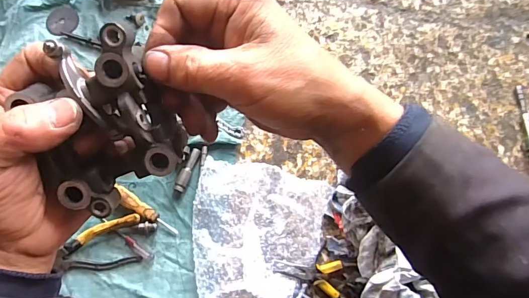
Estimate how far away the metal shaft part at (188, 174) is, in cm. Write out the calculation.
Opposite edges: (197, 148), (175, 196)
Physical size ~ 9.2 cm
Size in the image = sqrt((197 - 175)**2 + (196 - 148)**2) = 53 px
Focal length ~ 380 px
Distance from the camera = focal length * physical size / size in the image = 380 * 9.2 / 53 = 66.0 cm
